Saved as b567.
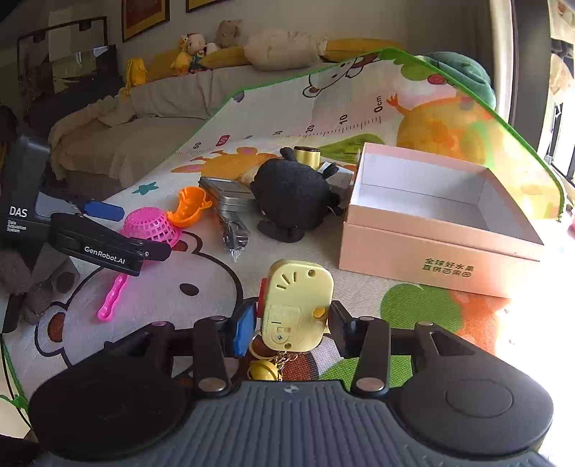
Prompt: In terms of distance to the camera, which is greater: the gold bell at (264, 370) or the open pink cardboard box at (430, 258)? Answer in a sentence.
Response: That's the open pink cardboard box.

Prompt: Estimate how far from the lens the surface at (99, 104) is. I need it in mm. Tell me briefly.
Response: Looks like 1534 millimeters.

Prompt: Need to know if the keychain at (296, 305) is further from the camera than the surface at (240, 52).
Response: no

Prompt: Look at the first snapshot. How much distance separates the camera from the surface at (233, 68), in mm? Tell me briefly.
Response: Maybe 1210 millimeters.

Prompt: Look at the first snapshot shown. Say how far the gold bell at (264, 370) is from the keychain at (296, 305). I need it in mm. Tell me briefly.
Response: Estimated: 43 millimeters.

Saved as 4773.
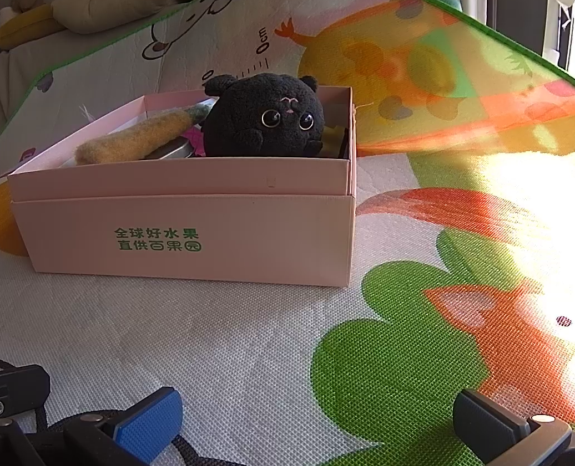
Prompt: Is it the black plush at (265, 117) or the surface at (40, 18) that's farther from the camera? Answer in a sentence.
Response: I'd go with the surface at (40, 18).

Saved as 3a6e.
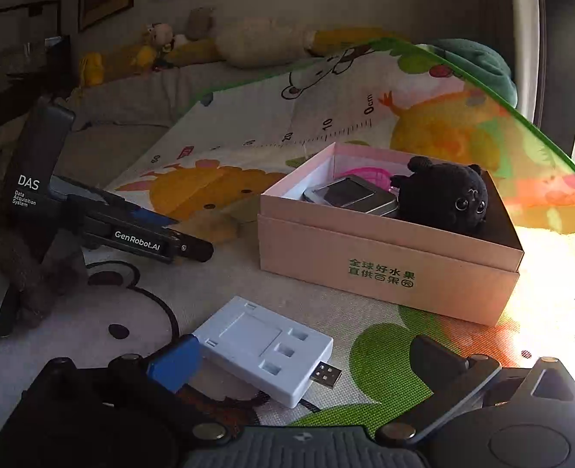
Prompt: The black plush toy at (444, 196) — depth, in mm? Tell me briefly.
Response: Approximately 232 millimeters.

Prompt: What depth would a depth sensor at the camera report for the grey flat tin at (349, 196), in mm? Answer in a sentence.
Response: I'd say 294 millimeters.

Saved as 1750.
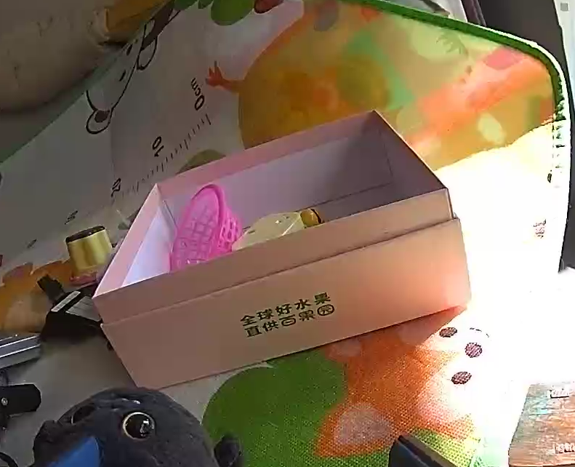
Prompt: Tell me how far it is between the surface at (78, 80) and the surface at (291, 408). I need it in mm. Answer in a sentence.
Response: That's roughly 1226 millimeters.

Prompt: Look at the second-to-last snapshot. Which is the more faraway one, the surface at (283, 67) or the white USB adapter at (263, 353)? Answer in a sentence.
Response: The surface at (283, 67) is further.

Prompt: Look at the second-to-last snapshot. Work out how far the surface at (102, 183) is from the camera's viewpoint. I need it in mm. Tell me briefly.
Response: Approximately 920 millimeters.

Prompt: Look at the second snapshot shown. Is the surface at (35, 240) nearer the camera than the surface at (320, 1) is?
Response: yes

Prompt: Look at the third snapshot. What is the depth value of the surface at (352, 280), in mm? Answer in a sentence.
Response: The camera is 242 millimeters from the surface at (352, 280).

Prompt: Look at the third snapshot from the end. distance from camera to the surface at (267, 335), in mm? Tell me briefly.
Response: 185 millimeters or so.

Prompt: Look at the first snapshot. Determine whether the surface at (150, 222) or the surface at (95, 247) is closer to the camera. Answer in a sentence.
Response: The surface at (95, 247) is closer.

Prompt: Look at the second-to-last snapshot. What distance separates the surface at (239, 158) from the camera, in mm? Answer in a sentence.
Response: The surface at (239, 158) sits about 590 millimeters away.

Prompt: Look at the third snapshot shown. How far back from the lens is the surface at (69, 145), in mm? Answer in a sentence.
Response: It's roughly 1299 millimeters from the lens.

